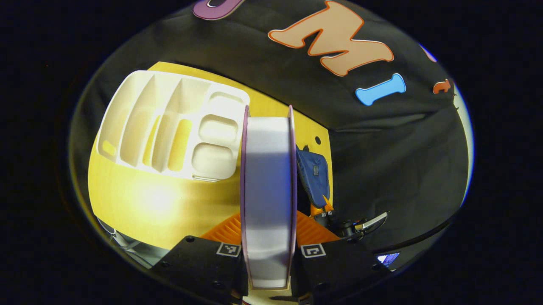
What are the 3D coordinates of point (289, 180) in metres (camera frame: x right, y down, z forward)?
(0.013, 0.021, 0.097)

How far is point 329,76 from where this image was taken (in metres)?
0.379

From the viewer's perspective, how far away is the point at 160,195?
28.4cm

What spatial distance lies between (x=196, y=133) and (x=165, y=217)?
1.023 feet

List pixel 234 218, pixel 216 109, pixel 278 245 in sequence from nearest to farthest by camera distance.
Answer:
1. pixel 278 245
2. pixel 234 218
3. pixel 216 109

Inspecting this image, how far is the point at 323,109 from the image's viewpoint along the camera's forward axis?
0.609 m

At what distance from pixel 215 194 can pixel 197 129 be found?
0.246 meters

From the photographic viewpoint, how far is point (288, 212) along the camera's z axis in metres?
0.090

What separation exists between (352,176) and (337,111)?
59.1 centimetres

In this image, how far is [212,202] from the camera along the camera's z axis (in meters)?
0.375

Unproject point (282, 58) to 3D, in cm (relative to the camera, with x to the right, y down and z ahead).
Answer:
(3.4, -34.7, 32.3)

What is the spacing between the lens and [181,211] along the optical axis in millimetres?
310

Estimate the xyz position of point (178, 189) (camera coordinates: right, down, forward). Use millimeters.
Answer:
(-279, 117, 324)

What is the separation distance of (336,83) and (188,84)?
49.3 centimetres

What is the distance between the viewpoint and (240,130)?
12.22 inches

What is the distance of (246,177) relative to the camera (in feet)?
0.316

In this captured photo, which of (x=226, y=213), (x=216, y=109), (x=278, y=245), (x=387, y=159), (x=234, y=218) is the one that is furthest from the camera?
(x=387, y=159)

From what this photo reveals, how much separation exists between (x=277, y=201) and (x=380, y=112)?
689 millimetres

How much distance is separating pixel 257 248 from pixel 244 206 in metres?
0.041

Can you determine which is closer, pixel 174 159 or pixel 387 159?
pixel 174 159

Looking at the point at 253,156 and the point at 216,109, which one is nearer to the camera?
the point at 253,156

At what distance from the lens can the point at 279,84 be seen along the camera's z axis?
1.579 feet
